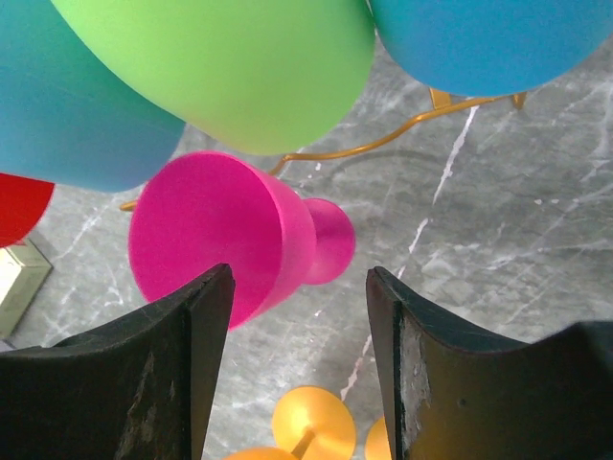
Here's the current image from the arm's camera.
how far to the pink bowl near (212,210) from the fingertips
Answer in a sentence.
The distance separating the pink bowl near (212,210) from the fingertips is 0.079 m.
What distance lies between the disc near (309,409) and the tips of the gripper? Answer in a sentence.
From the fingertips, the distance to the disc near (309,409) comes to 0.221 m.
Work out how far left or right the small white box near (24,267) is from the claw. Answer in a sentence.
Measured sideways from the fingers, the position of the small white box near (24,267) is 0.299 m left.
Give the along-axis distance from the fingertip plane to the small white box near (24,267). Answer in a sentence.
The axial distance from the jaws to the small white box near (24,267) is 0.131 m.
